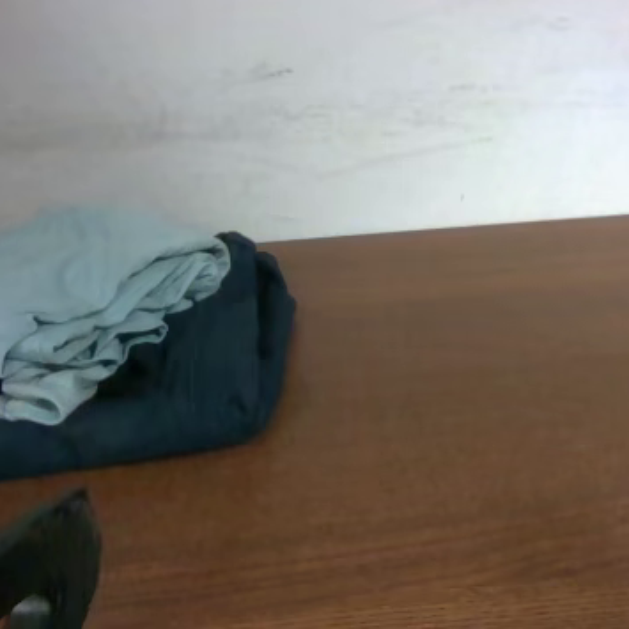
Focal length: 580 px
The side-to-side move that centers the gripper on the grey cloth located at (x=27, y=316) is 20.1 cm left.
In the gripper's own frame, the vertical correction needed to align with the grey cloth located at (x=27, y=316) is 7.3 cm down.
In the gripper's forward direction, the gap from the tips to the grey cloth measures 21.8 cm.
